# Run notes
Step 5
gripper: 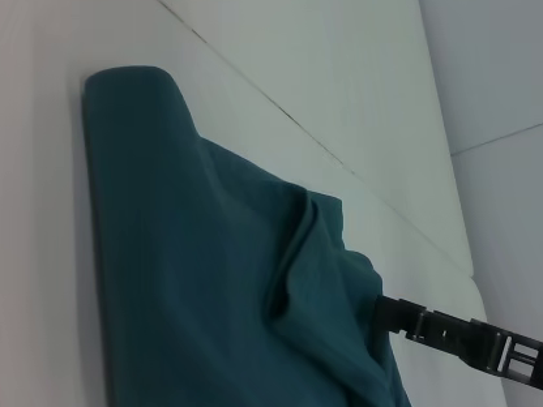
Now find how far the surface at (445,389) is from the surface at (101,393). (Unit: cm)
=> About 45.6 centimetres
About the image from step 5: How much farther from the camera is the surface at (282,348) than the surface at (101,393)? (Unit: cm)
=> About 8.1 centimetres
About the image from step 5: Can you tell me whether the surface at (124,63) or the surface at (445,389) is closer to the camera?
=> The surface at (124,63)
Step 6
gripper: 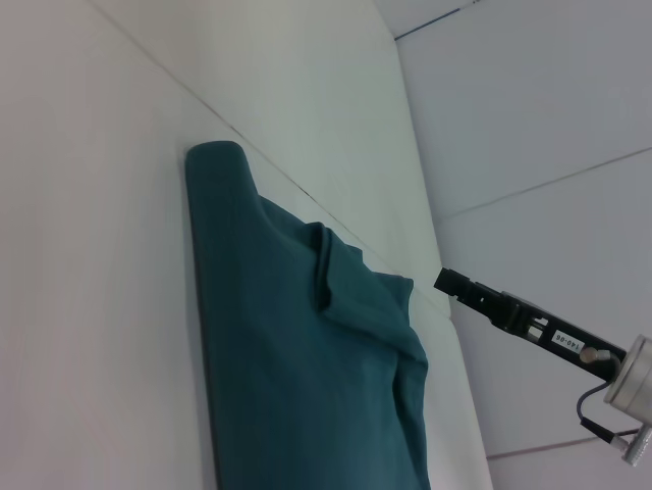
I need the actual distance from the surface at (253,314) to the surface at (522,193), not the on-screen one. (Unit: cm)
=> About 72.7 centimetres
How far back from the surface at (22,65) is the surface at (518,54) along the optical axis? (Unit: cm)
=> About 77.0 centimetres
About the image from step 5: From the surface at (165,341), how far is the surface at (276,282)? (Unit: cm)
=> About 9.8 centimetres
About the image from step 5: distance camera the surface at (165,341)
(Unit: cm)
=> About 31.8 centimetres
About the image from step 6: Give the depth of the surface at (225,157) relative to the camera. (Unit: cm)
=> About 41.6 centimetres
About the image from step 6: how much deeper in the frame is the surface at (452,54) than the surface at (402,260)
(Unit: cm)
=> About 33.7 centimetres
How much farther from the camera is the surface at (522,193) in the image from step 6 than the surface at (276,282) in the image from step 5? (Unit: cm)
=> 58.7 centimetres
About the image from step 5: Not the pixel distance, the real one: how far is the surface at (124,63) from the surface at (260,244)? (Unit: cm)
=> About 11.4 centimetres
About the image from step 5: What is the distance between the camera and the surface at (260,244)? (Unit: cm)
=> About 41.2 centimetres
